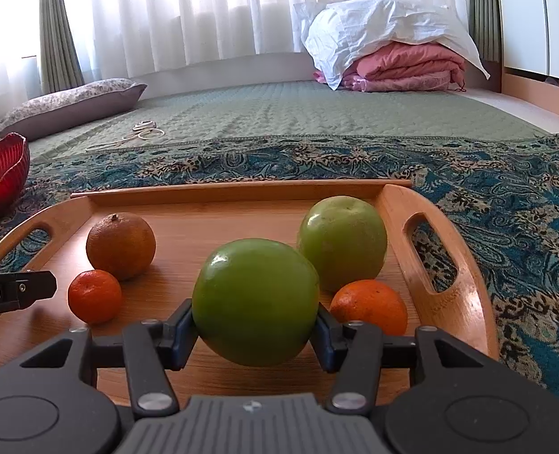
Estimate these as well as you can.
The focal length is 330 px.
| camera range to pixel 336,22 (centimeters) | 114.6 |
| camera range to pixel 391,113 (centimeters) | 76.5 |
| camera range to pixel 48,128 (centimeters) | 106.4 |
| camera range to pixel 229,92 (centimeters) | 134.7 |
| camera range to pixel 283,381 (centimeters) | 15.3 |
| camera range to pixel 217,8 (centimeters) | 133.3 |
